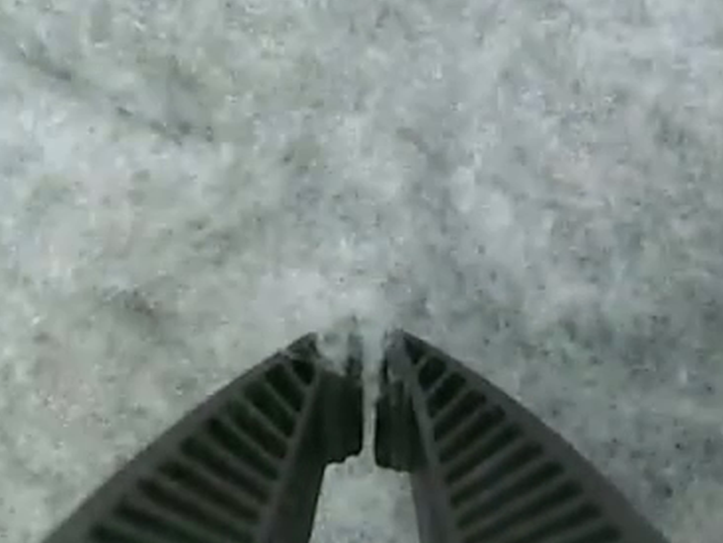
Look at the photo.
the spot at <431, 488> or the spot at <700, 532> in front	the spot at <431, 488>
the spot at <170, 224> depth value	14 cm
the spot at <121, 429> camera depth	14 cm
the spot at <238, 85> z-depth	14 cm
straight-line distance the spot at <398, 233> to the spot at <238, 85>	4 cm
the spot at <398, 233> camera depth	14 cm
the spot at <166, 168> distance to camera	14 cm
